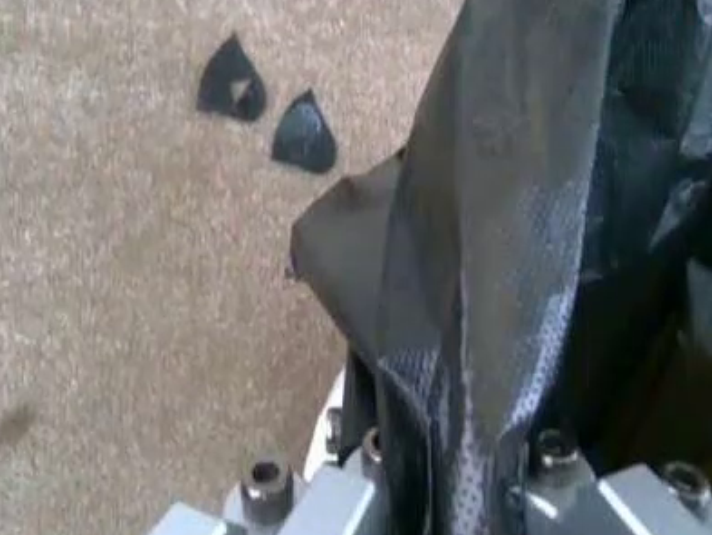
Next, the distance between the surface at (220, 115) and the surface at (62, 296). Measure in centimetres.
roughly 13.0 cm
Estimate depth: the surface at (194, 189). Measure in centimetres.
roughly 37.8 cm
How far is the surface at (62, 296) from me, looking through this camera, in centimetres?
roughly 33.3 cm
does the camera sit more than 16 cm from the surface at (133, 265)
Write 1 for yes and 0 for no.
1
